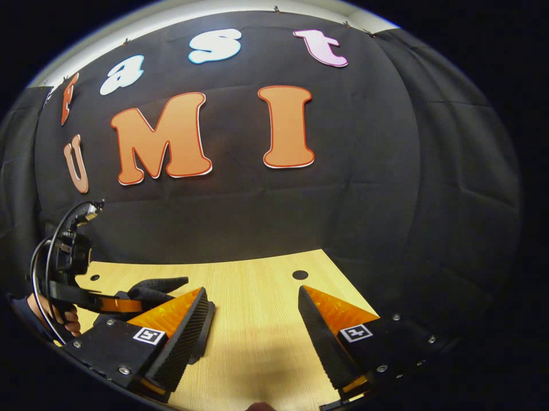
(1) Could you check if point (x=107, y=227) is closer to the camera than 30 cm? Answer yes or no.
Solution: no
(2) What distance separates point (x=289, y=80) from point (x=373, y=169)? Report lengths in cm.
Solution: about 44.7 cm
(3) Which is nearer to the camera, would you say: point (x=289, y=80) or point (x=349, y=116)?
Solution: point (x=289, y=80)
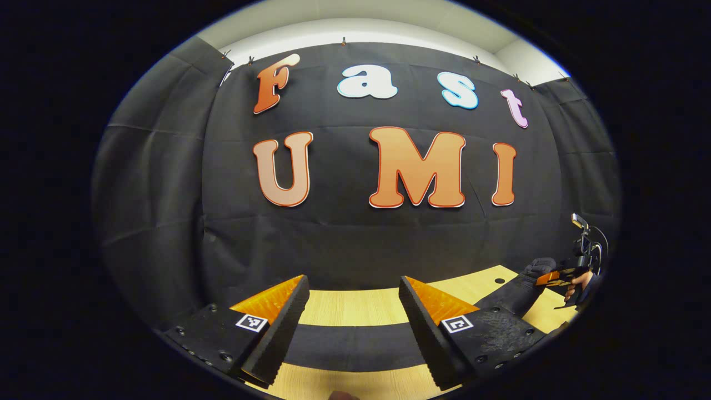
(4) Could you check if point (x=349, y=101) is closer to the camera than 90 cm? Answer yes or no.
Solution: yes
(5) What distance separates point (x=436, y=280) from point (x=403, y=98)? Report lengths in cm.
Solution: about 83.0 cm
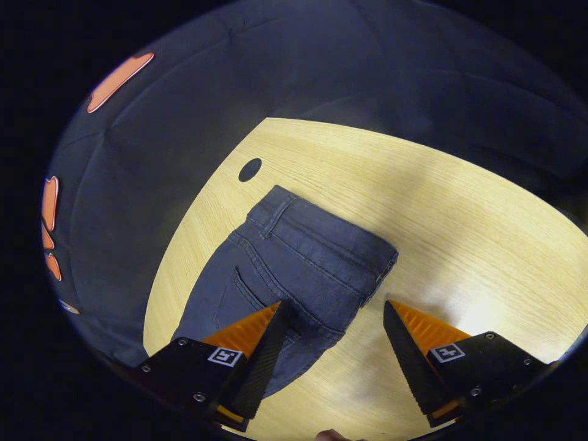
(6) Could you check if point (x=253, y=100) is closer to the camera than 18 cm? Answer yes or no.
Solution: no
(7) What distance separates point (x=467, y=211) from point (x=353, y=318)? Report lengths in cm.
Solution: about 15.3 cm
